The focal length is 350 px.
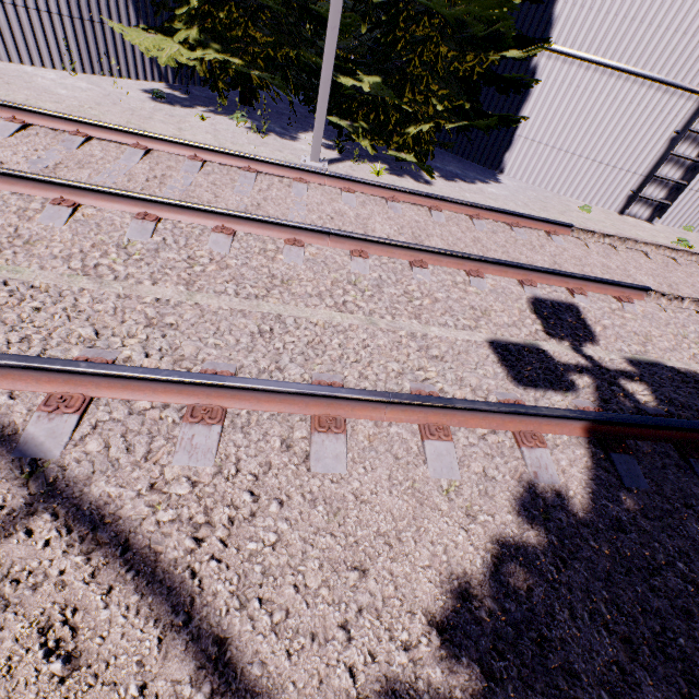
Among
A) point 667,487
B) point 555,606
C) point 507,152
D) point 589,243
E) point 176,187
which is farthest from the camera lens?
point 507,152

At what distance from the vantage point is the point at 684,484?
272cm

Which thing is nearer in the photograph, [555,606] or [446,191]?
[555,606]

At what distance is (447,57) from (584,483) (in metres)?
8.39

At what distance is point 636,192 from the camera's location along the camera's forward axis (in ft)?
30.2

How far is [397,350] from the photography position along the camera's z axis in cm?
323

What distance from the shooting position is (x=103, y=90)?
7492 millimetres

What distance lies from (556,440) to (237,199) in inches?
180

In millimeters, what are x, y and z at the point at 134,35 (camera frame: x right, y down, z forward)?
(-4260, -6233, 6938)

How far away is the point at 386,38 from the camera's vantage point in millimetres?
7254

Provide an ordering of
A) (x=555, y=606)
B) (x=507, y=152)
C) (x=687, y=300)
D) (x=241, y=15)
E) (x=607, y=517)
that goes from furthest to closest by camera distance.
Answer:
(x=507, y=152) > (x=241, y=15) > (x=687, y=300) > (x=607, y=517) > (x=555, y=606)

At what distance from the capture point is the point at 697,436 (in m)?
3.03

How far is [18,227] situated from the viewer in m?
3.30

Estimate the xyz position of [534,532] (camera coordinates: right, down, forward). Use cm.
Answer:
(115, 113, 217)

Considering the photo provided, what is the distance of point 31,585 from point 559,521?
2.83 metres

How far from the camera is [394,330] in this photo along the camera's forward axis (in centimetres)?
354

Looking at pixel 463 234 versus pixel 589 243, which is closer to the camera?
pixel 463 234

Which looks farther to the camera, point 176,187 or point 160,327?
point 176,187

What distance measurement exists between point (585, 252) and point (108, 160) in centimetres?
768

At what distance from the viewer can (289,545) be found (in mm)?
1818

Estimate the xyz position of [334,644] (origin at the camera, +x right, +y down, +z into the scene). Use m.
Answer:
(-0.07, 1.33, 1.57)

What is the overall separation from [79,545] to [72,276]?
98.5 inches

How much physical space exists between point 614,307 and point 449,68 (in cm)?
562
